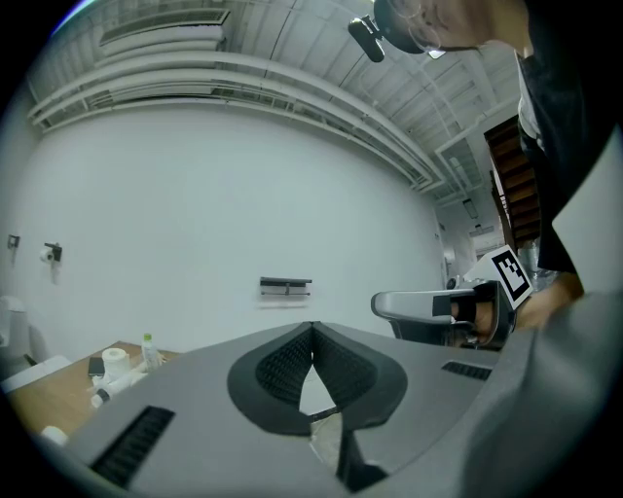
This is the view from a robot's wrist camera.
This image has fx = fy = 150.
Please determine whether point <361, 301> is closer to the camera than point <420, 200>. Reply YES or NO.
YES.
point <338, 261> or point <180, 206> nearer to camera
point <180, 206>
between point <396, 232> and point <357, 306> which is further from camera
point <396, 232>
Next, the distance between point <396, 232> and point <361, 301>. Measure in centimeters.
91.0
distance from camera to point <184, 294> (centimeters)?
61.8
How far do you reckon point <338, 261> is from point <357, 306> (centimeters)?
38.7
